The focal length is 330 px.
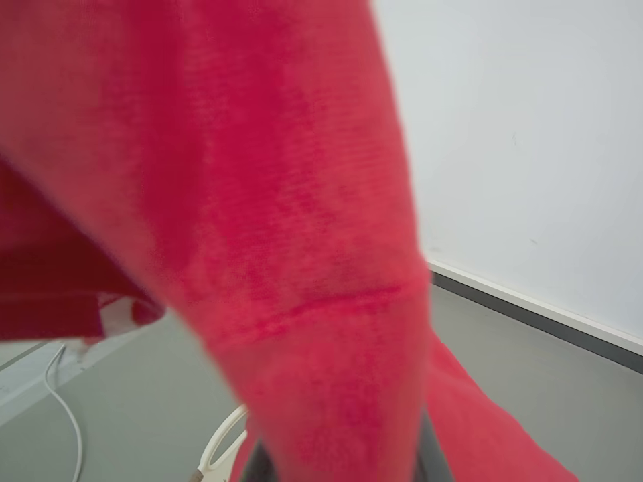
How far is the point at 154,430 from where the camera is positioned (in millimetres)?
512

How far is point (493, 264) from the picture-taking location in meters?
0.665

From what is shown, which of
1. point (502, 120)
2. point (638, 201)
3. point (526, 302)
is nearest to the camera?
point (638, 201)

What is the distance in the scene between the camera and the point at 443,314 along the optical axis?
27.23 inches

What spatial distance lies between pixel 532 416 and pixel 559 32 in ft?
1.900

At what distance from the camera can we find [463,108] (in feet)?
1.884

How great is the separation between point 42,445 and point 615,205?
0.998m

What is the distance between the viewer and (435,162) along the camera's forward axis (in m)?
0.663

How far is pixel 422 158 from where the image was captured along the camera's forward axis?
2.231 ft

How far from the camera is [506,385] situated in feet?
1.735

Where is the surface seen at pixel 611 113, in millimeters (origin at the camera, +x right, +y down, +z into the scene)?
(404, -181, 422)

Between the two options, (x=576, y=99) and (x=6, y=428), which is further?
(x=6, y=428)

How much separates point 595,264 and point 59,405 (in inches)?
38.72

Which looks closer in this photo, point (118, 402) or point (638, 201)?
point (638, 201)

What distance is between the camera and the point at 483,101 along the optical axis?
0.544m

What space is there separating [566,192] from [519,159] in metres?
0.095

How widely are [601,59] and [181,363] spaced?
0.829m

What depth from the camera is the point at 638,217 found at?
0.443m

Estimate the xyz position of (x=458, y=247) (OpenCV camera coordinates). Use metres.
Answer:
(0.307, 0.014, 0.714)

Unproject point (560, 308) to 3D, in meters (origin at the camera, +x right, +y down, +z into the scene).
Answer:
(0.469, 0.131, 0.588)

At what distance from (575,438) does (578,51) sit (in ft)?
1.860

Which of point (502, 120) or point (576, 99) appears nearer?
point (576, 99)

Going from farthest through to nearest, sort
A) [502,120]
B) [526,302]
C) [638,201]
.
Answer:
[526,302]
[502,120]
[638,201]
